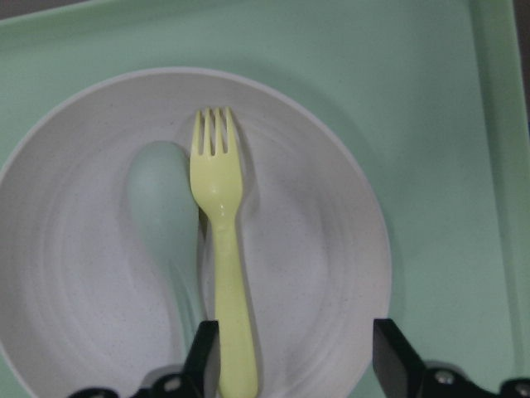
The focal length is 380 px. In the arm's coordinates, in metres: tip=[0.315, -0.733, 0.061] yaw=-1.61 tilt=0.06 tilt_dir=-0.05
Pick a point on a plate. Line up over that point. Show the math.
Plate: pixel (87, 313)
Where the gripper would land: (289, 300)
Offset right in the image ~ -0.111 m
Offset up in the image ~ -0.004 m
Image right, in the arm's axes = (cos(yaw), sin(yaw)) = (cos(-1.61), sin(-1.61)) = (-0.039, -0.999)
Image up, in the arm's axes = (-sin(yaw), cos(yaw)) = (0.999, -0.039)
Move = offset right * image right + offset up * image up = -0.111 * (-0.039, -0.999) + (-0.004) * (0.999, -0.039) = (0.000, 0.111) m
New position = tip + move = (0.315, -0.733) + (0.000, 0.111) = (0.315, -0.622) m
Length of the move = sqrt(0.000**2 + 0.111**2) = 0.111 m
Lined up before the move (within 0.02 m)? 0.111 >= 0.02, so no
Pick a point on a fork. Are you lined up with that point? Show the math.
Fork: pixel (216, 180)
Where the gripper would land: (289, 300)
Offset right in the image ~ -0.036 m
Offset up in the image ~ 0.067 m
Image right, in the arm's axes = (cos(yaw), sin(yaw)) = (cos(-1.61), sin(-1.61)) = (-0.039, -0.999)
Image up, in the arm's axes = (-sin(yaw), cos(yaw)) = (0.999, -0.039)
Move = offset right * image right + offset up * image up = -0.036 * (-0.039, -0.999) + 0.067 * (0.999, -0.039) = (0.068, 0.033) m
New position = tip + move = (0.315, -0.733) + (0.068, 0.033) = (0.383, -0.700) m
Length of the move = sqrt(0.068**2 + 0.033**2) = 0.076 m
Lined up (within 0.02 m)? 0.076 >= 0.02, so no
